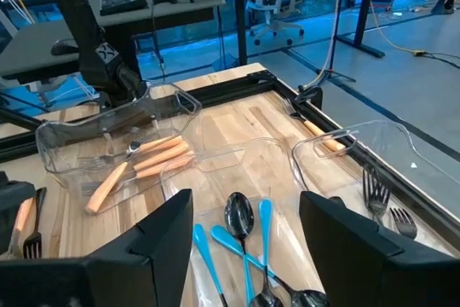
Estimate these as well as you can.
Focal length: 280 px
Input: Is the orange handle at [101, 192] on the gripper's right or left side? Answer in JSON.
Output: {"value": "left"}
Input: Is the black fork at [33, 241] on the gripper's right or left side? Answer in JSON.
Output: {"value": "left"}
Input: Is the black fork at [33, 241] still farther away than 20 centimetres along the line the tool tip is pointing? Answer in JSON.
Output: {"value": true}
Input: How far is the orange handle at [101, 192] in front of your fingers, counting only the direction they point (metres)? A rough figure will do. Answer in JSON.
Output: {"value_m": 0.31}
